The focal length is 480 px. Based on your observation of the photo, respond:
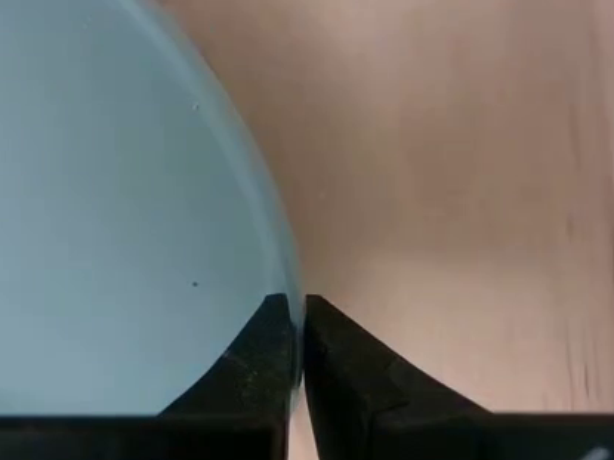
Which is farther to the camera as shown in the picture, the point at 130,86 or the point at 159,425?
the point at 130,86

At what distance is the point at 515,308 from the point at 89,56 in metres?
0.120

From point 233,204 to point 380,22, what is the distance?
0.176 feet

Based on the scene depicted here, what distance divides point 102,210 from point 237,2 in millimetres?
64

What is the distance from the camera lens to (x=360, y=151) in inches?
4.85

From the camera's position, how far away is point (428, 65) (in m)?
0.112

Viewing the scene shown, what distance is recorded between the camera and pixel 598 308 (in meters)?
0.119

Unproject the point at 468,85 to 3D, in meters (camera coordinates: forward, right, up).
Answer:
(0.111, 0.035, 0.032)

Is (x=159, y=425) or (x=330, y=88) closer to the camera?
(x=159, y=425)

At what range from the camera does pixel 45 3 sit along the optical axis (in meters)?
0.104

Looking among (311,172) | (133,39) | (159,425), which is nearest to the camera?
(159,425)

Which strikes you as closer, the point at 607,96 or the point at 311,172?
the point at 607,96

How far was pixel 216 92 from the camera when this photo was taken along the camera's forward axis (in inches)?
4.31

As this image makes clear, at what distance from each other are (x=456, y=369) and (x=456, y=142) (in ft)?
0.203

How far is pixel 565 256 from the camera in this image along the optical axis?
11.7 centimetres

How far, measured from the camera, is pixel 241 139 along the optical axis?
0.110m

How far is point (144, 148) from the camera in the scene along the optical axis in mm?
113

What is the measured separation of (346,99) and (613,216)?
6.4 cm

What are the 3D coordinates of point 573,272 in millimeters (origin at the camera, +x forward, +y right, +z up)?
(118, 61, -10)

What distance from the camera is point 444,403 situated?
6.3 centimetres

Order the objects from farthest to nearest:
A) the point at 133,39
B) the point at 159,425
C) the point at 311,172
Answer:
the point at 311,172 > the point at 133,39 > the point at 159,425

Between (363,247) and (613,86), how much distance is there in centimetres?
6.4

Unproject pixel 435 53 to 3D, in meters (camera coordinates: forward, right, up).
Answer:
(0.111, 0.028, 0.039)
